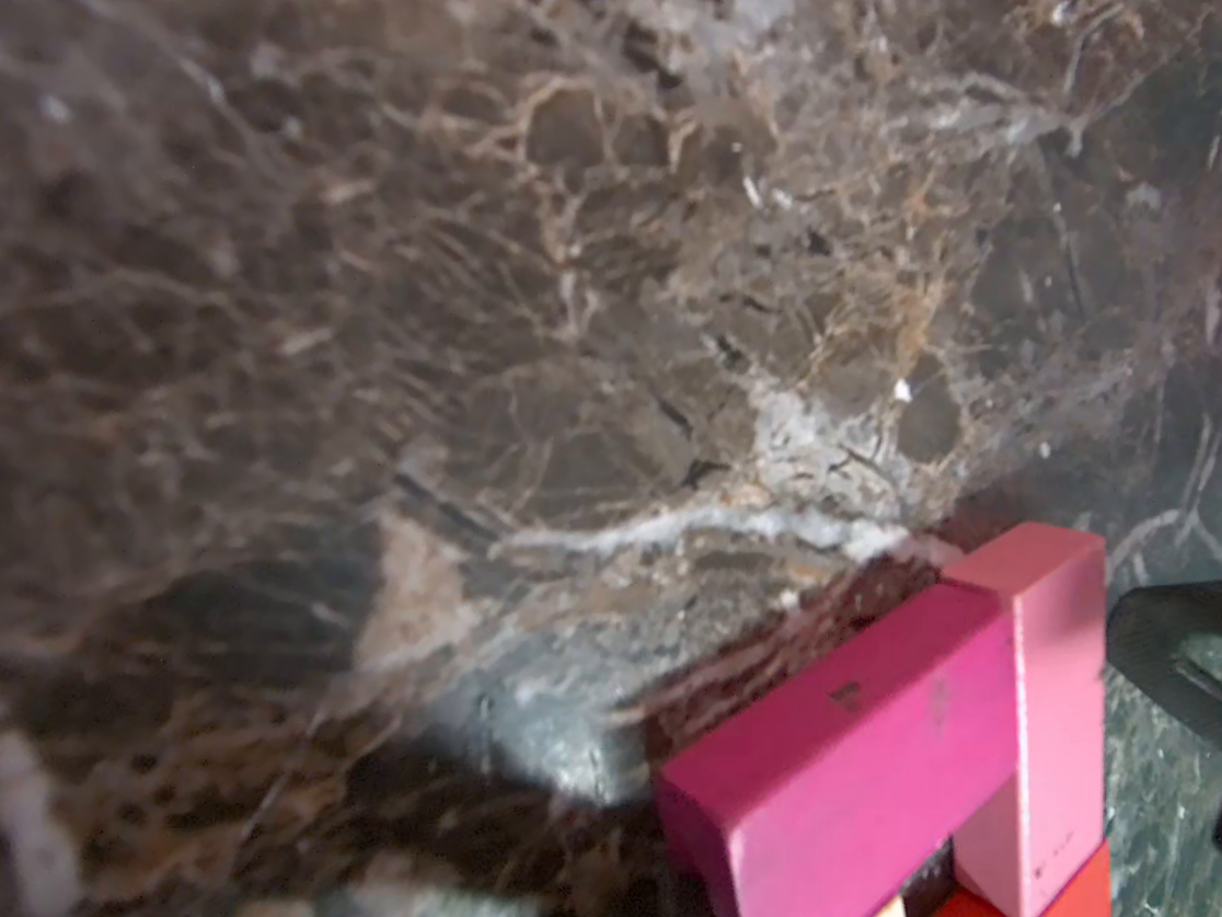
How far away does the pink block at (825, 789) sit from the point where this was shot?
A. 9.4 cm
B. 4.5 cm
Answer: A
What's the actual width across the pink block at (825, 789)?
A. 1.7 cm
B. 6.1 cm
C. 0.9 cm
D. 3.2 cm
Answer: D
